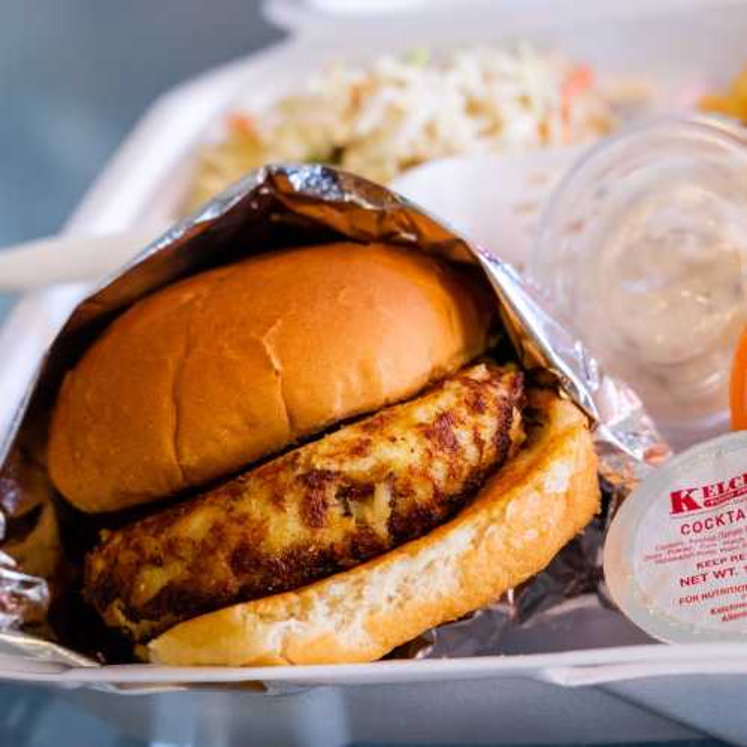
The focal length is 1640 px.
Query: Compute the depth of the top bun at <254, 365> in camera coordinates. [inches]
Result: It's 13.4in away.
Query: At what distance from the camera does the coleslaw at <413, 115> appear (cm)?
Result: 51.4cm, roughly.
